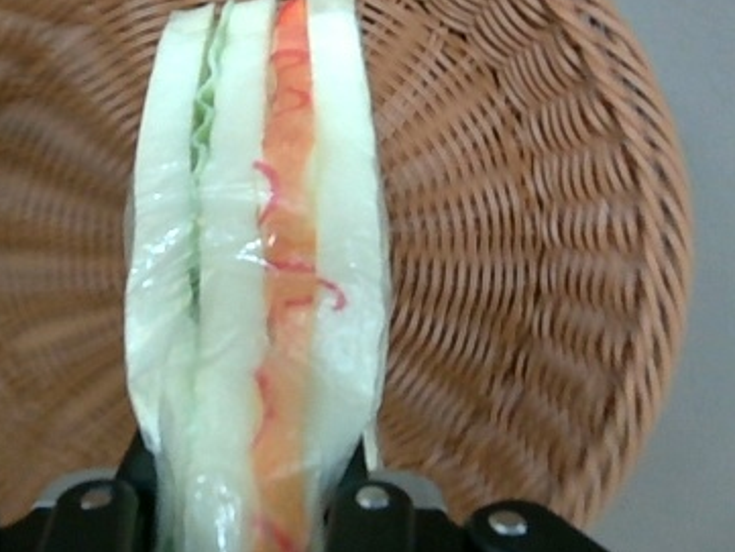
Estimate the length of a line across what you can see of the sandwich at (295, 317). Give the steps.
Actual size ≈ 4.7 cm
Edges: (125, 317), (389, 317)
Size in pixels = 389 - 125 = 264 px
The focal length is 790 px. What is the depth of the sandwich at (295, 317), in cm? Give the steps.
Depth = focal length × actual size / size in pixels = 790 × 4.7 / 264 = 14.1 cm
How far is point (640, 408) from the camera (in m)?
0.257
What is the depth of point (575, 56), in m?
0.248
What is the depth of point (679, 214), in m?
0.248
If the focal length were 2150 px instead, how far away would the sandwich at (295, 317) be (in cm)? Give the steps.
Depth = focal length × actual size / size in pixels = 2150 × 4.7 / 264 = 38.3 cm
